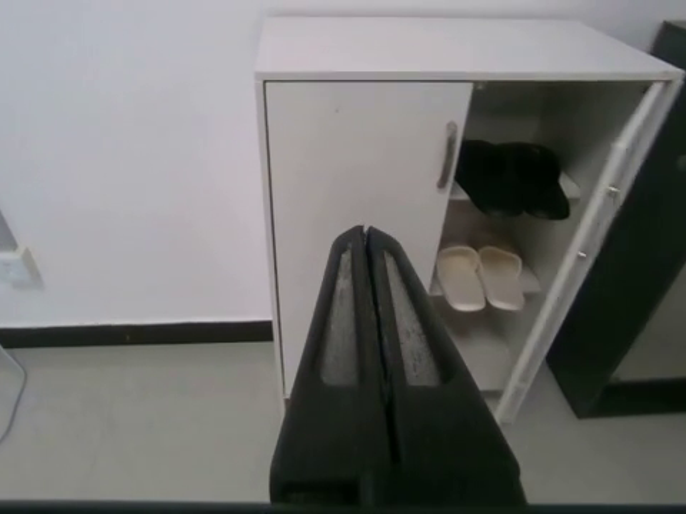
Query: Along the viewing direction, how far away is the spot at pixel (439, 60)? Use inches.
Result: Roughly 19.7 inches
Query: Let me know whether the spot at pixel (558, 321) is farther from the camera than 10 inches. Reply YES or NO.
Result: YES
Query: quick q: the spot at pixel (478, 187) farther from cam than the spot at pixel (640, 489)? Reply YES or NO.
Result: NO
Query: Estimate depth: the spot at pixel (195, 34). Use inches.
Result: Roughly 26.3 inches
Query: Distance between the spot at pixel (195, 34) and the spot at pixel (83, 274) please
Use inches.
Result: Roughly 20.6 inches
Query: How far does the spot at pixel (83, 274) lie from the point of view of this shot? Use inches.
Result: Roughly 35.9 inches
